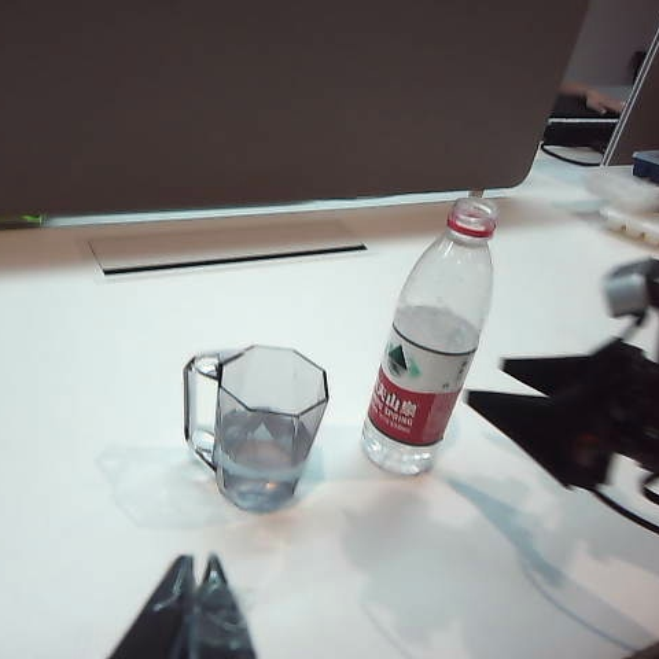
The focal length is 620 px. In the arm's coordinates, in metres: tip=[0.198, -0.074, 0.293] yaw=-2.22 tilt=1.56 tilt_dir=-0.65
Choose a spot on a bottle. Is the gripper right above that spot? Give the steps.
Bottle: pixel (444, 301)
Spot straight below the gripper: below the picture
Error right in the picture ≈ 0.149 m
Error up in the picture ≈ 0.336 m
Picture right, in the arm's axes = (cos(yaw), sin(yaw)) = (cos(-2.22), sin(-2.22)) = (-0.605, -0.797)
Picture up, in the arm's axes = (-sin(yaw), cos(yaw)) = (0.797, -0.605)
Move = error right × picture right + error up × picture up = 0.149 × (-0.605, -0.797) + 0.336 × (0.797, -0.605) = (0.178, -0.322) m
Goal = tip + move = (0.198, -0.074) + (0.178, -0.322) = (0.376, -0.396) m
Distance to move = √(0.178² + (-0.322)²) = 0.368 m
Lined up (within 0.02 m)? 0.368 ≥ 0.02, so no
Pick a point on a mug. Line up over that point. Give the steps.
Mug: pixel (272, 391)
Spot straight below the gripper: below the picture
Error right in the picture ≈ 0.034 m
Error up in the picture ≈ 0.328 m
Picture right, in the arm's axes = (cos(yaw), sin(yaw)) = (cos(-2.22), sin(-2.22)) = (-0.605, -0.797)
Picture up, in the arm's axes = (-sin(yaw), cos(yaw)) = (0.797, -0.605)
Move = error right × picture right + error up × picture up = 0.034 × (-0.605, -0.797) + 0.328 × (0.797, -0.605) = (0.241, -0.226) m
Goal = tip + move = (0.198, -0.074) + (0.241, -0.226) = (0.439, -0.300) m
Distance to move = √(0.241² + (-0.226)²) = 0.330 m
Lined up already (within 0.02 m)? 0.330 ≥ 0.02, so no
